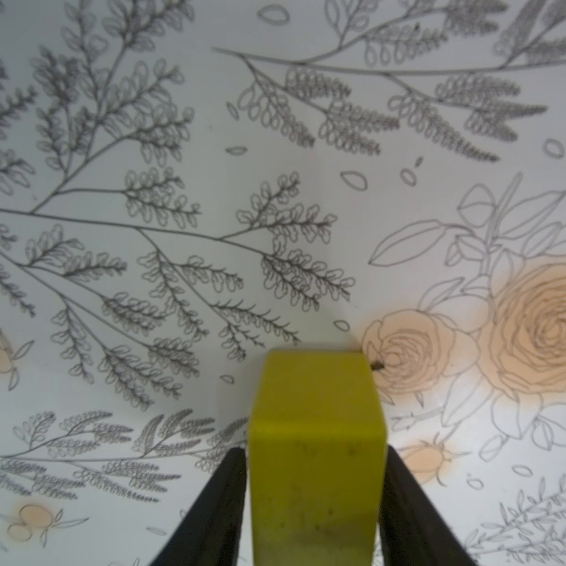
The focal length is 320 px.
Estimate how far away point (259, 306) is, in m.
0.089
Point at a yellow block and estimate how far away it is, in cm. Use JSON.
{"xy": [315, 429], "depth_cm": 6.7}
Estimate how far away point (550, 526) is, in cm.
11.3
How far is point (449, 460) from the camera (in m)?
0.104
